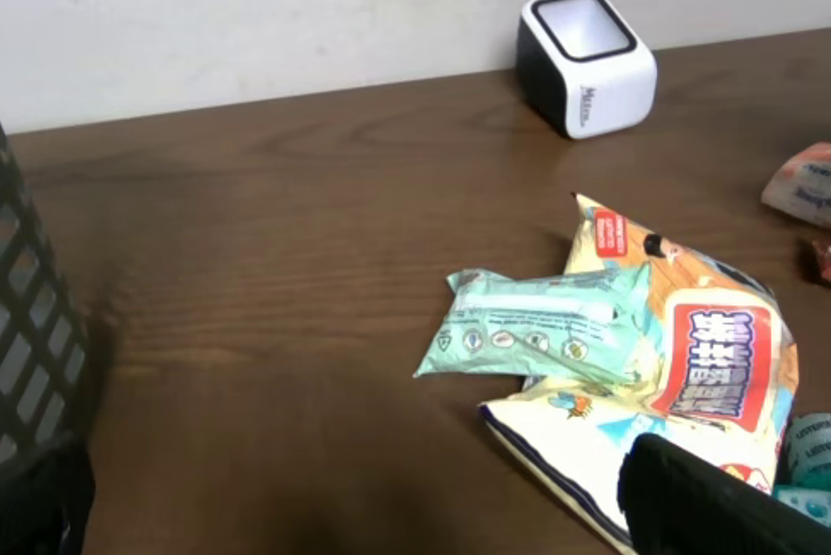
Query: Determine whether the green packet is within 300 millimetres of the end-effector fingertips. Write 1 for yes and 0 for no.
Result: 1
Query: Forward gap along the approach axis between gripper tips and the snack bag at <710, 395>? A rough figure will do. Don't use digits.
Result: One hundred thirty-six millimetres.
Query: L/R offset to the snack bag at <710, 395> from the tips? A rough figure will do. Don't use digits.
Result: One hundred sixty-nine millimetres to the right.
